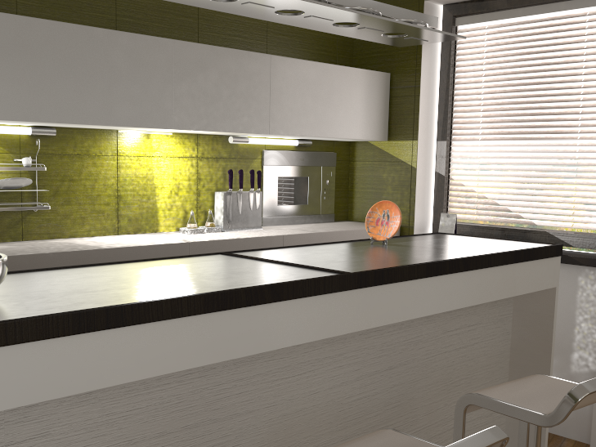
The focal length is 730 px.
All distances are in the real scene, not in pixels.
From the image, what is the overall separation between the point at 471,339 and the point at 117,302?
1.96 m

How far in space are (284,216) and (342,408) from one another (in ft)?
6.88

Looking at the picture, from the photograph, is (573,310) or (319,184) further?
(319,184)

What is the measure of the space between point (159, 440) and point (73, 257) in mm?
1260

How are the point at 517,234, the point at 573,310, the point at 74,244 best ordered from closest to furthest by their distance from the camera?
the point at 74,244
the point at 573,310
the point at 517,234

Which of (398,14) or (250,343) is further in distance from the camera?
(398,14)

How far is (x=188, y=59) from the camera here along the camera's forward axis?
361cm

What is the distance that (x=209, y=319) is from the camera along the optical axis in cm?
191

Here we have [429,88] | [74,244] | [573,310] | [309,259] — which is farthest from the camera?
[429,88]

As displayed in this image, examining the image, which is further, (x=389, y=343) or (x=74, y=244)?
(x=74, y=244)

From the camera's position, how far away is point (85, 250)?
3127 millimetres

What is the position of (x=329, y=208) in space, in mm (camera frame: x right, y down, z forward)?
(214, -98, 4912)

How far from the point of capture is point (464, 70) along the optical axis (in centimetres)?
462

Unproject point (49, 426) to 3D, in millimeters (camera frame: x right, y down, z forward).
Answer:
(-640, 522, 1819)

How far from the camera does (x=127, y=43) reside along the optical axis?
3.36 metres

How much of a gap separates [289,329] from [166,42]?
1914mm

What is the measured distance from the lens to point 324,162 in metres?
4.84

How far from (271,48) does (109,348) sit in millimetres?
3074

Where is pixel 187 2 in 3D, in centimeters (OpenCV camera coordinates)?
(-36, -71, 235)

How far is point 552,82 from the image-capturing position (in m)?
4.22

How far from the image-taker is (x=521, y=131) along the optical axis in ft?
14.3

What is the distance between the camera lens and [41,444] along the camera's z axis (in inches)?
71.1

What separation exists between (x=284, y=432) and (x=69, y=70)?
71.7 inches
